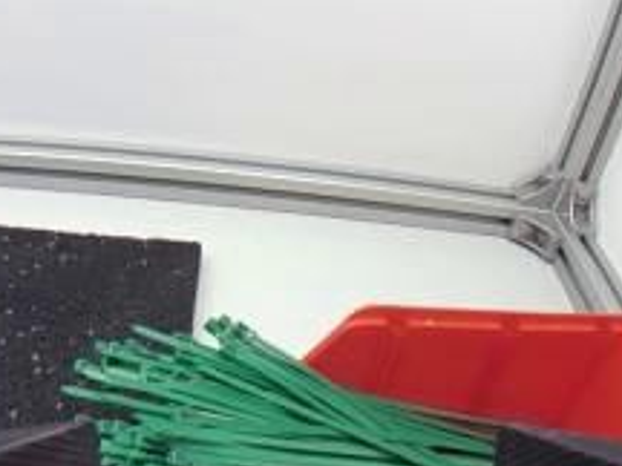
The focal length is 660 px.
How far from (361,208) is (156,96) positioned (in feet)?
0.748

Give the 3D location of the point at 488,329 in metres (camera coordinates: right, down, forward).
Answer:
(0.102, 0.055, 0.365)

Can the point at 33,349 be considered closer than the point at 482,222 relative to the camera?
Yes

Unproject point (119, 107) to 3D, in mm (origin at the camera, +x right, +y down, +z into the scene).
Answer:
(-186, -124, 614)

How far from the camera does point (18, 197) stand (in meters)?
0.586

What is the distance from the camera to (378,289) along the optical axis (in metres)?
0.564

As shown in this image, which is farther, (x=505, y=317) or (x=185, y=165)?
(x=185, y=165)

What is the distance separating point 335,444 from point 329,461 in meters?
0.014

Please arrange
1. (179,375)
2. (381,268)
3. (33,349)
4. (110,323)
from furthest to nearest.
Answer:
(381,268)
(110,323)
(33,349)
(179,375)

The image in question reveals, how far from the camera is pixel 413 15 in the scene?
0.576 metres

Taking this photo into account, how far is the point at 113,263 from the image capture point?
51.4 cm

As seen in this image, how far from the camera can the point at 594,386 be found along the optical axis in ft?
1.326

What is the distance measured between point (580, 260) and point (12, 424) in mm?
513

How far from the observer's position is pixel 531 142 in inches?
25.93

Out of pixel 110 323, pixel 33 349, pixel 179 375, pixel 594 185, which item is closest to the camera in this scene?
pixel 179 375

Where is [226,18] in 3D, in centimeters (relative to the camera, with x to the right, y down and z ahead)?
(-7.6, -19.5, 56.9)

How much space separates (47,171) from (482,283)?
43.1 cm

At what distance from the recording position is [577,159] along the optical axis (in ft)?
2.074

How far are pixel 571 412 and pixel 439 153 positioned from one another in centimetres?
32.3

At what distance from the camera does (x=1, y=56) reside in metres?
0.567

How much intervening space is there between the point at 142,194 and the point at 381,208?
9.25 inches

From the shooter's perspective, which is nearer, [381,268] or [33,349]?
[33,349]

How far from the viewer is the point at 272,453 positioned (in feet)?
1.021
